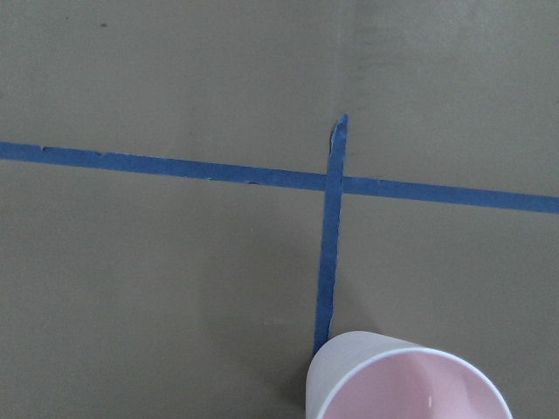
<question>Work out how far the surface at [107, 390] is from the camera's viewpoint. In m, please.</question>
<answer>0.218 m from the camera.</answer>
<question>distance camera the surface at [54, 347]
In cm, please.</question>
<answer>It's about 21.9 cm away.</answer>
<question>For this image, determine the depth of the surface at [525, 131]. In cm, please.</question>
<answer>It's about 24.3 cm away.</answer>
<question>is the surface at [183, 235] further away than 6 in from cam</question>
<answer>yes</answer>
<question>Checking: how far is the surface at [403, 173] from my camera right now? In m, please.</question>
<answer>I'd say 0.237 m.</answer>
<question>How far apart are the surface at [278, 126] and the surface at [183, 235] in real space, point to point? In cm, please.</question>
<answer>Straight line: 8.2 cm.</answer>
